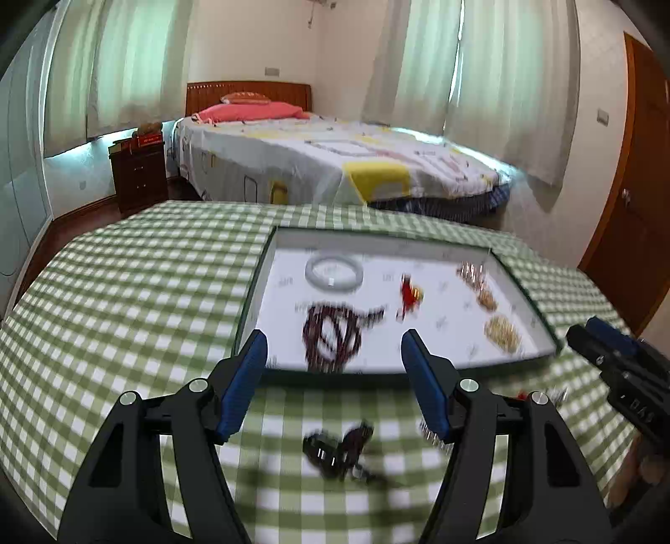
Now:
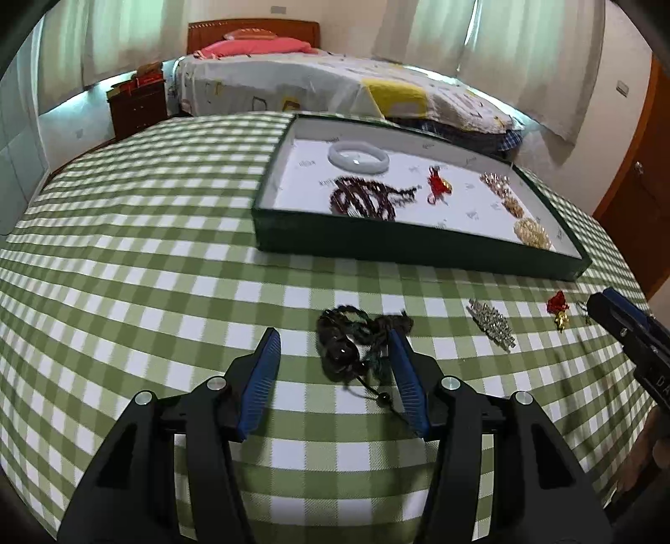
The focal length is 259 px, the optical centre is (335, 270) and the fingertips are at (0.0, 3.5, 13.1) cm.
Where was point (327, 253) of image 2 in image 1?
[298, 385]
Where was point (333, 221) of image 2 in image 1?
[300, 375]
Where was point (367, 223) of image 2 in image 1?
[325, 376]
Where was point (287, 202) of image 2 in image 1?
[265, 330]
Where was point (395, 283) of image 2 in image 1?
[355, 411]
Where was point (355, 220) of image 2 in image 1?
[318, 374]
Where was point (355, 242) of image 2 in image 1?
[318, 384]
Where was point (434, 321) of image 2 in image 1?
[387, 443]
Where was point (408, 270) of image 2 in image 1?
[368, 399]
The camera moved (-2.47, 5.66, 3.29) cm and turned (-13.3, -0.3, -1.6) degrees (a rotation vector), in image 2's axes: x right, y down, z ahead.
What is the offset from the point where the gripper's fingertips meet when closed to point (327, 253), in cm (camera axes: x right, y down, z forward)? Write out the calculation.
Same point in image 1: (298, 385)
Lens distortion: too large to triangulate
Depth ≈ 16.7 cm
Right of the camera = (x − centre x) × depth / focal length = (327 − 335) × 16.7 / 259 = -0.5 cm
Down from the camera = (y − centre y) × depth / focal length = (253 − 270) × 16.7 / 259 = -1.1 cm
From the fingertips = (right, down, depth) − fingertips = (-0.5, -1.1, 16.7) − (0.0, 3.5, 13.1) = (-0.5, -4.6, 3.6) cm
Would closing now pinch that exact spot? no
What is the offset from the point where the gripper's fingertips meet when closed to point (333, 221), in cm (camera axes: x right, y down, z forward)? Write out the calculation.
Same point in image 1: (300, 375)
Lens distortion: too large to triangulate
Depth ≈ 14.5 cm
Right of the camera = (x − centre x) × depth / focal length = (333 − 335) × 14.5 / 259 = -0.1 cm
Down from the camera = (y − centre y) × depth / focal length = (221 − 270) × 14.5 / 259 = -2.7 cm
From the fingertips = (right, down, depth) − fingertips = (-0.1, -2.7, 14.5) − (0.0, 3.5, 13.1) = (-0.1, -6.2, 1.4) cm
Would closing now pinch that exact spot? no
